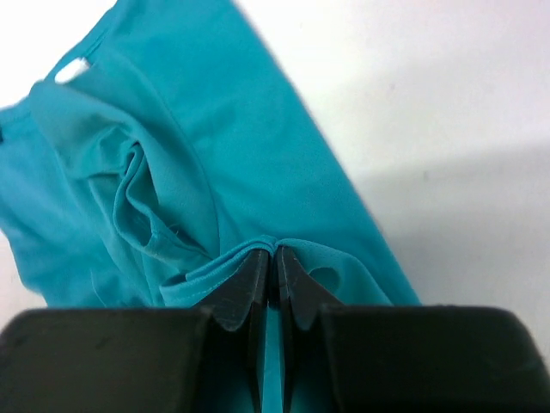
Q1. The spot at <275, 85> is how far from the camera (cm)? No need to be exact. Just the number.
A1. 21

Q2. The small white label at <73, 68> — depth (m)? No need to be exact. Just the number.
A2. 0.25

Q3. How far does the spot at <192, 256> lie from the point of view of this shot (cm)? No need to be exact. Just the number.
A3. 21

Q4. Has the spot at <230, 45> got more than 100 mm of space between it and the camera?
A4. yes

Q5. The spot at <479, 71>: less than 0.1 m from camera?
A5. no

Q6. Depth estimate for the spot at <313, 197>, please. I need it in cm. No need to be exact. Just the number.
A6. 20

